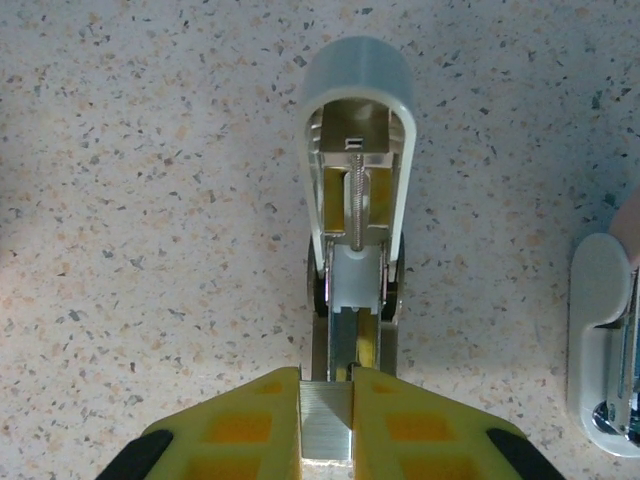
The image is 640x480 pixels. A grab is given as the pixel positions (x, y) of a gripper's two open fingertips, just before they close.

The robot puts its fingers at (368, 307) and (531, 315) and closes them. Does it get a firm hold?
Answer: No

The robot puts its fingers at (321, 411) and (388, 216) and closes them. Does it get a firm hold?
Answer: No

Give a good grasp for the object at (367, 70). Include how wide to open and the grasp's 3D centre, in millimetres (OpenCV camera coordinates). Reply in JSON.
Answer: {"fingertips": [[229, 190], [489, 179]], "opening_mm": 62, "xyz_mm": [8, -14, 93]}

